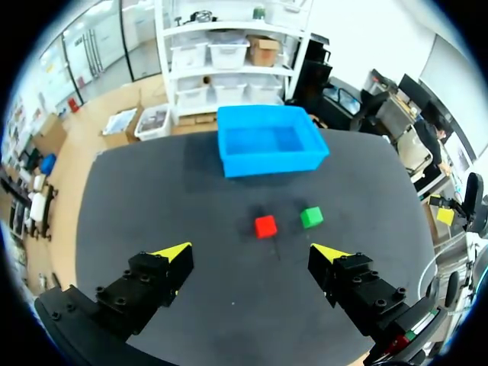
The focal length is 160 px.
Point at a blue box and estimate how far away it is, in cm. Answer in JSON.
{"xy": [263, 139], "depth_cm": 40.2}
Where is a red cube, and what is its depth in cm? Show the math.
Location: (267, 229)
Endpoints: (263, 216), (267, 237)
Span in pixels = √((267 - 263)² + (237 - 216)²) = 21 px
True span ≈ 3.7 cm
Depth = focal length · true span / span in pixels = 160 · 3.7 / 21 = 28.2 cm
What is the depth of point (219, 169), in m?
0.34
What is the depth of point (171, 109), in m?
1.26
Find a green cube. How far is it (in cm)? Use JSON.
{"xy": [310, 216], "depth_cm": 28.4}
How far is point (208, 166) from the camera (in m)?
0.35
